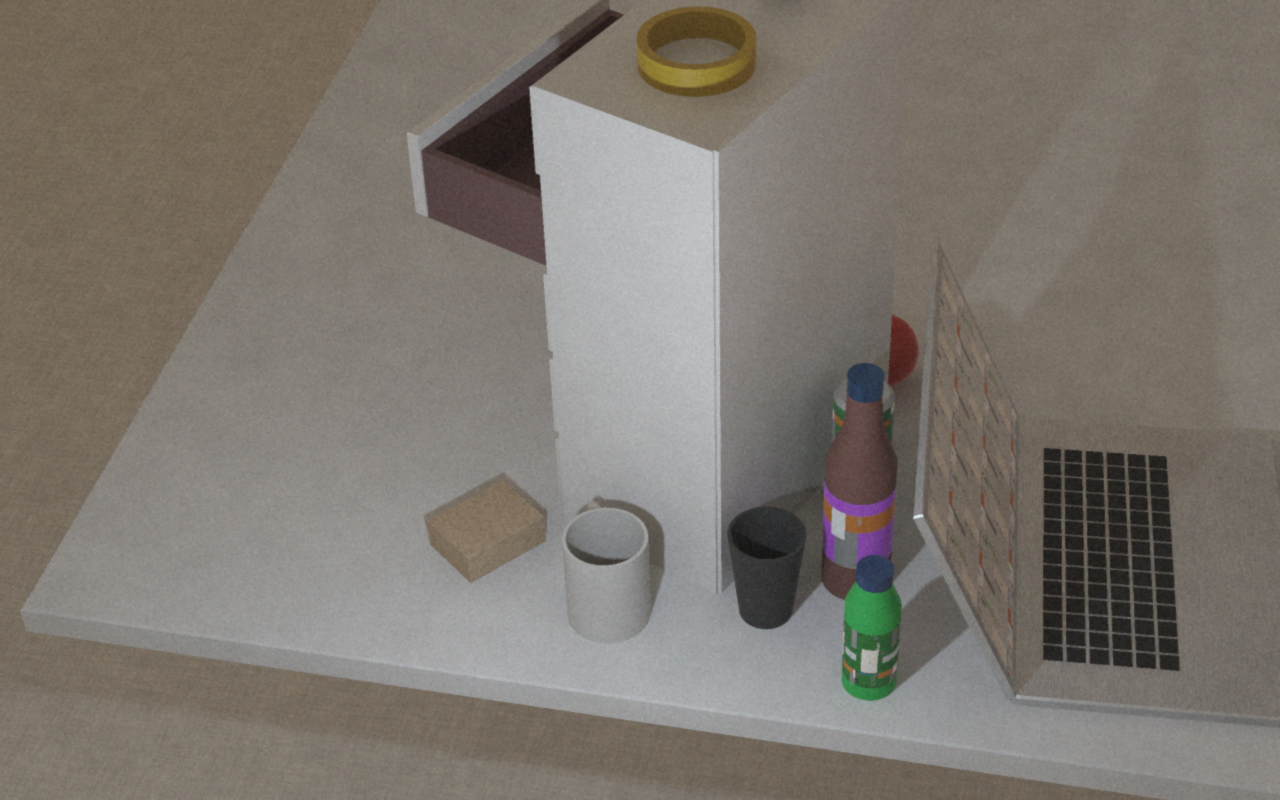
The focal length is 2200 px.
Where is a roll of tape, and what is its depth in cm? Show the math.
Location: (696, 74)
Opposite edges: (637, 51), (755, 51)
Span in the image = 755 - 637 = 118 px
Actual span ≈ 8.9 cm
Depth = focal length * actual span / span in the image = 2200 * 8.9 / 118 = 165.9 cm
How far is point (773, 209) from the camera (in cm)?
171.9
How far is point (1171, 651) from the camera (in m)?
1.83
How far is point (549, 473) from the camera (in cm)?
203.3
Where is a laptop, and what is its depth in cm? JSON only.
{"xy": [1097, 543], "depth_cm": 192.5}
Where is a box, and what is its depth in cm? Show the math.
Location: (487, 531)
Opposite edges: (442, 555), (531, 505)
Span in the image = sqrt((531 - 442)^2 + (555 - 505)^2) = 102 px
Actual span ≈ 9.0 cm
Depth = focal length * actual span / span in the image = 2200 * 9.0 / 102 = 194.1 cm
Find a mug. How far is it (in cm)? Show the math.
Location: (608, 589)
Opposite edges: (604, 508), (609, 642)
Span in the image = sqrt((609 - 604)^2 + (642 - 508)^2) = 134 px
Actual span ≈ 11.4 cm
Depth = focal length * actual span / span in the image = 2200 * 11.4 / 134 = 187.2 cm
